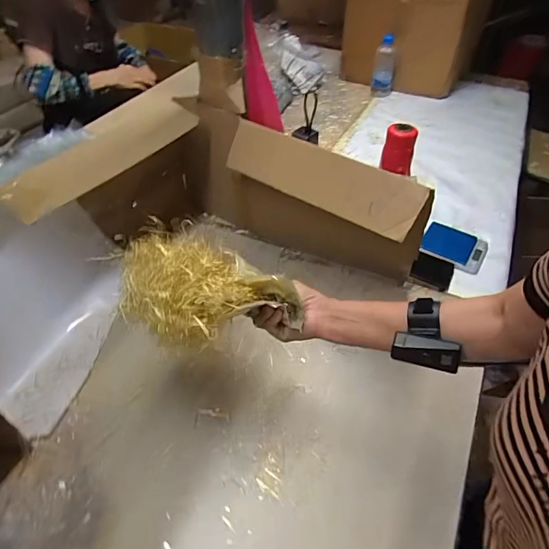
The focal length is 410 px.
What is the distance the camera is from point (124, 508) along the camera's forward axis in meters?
0.537

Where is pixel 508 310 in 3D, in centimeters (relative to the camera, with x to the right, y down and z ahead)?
(23.4, 3.6, 41.1)

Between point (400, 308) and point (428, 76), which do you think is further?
point (428, 76)

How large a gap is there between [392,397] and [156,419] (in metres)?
0.363

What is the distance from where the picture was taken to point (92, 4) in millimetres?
1575

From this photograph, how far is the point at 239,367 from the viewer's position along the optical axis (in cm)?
69.6

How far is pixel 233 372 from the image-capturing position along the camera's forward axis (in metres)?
0.686

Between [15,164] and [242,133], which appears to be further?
[15,164]

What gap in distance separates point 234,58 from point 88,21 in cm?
119.5

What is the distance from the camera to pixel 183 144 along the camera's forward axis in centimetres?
78.8

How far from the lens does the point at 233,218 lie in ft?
3.299

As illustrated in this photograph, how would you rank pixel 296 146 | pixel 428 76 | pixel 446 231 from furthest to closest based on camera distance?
pixel 428 76 > pixel 446 231 > pixel 296 146

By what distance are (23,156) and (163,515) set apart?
1023 mm

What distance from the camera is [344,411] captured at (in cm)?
62.9

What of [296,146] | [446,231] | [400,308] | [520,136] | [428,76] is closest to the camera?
[400,308]

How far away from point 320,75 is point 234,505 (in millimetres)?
1524

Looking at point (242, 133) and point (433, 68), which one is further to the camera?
point (433, 68)

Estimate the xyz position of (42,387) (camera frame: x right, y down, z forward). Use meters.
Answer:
(-0.372, 0.182, 0.660)

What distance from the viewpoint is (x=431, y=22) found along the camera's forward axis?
132.4 cm

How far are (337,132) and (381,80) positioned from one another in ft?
1.211

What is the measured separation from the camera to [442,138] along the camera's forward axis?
129.6 centimetres

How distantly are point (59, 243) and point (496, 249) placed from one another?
0.876m

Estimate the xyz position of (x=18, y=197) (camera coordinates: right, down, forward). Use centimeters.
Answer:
(-39.8, -12.0, 64.0)
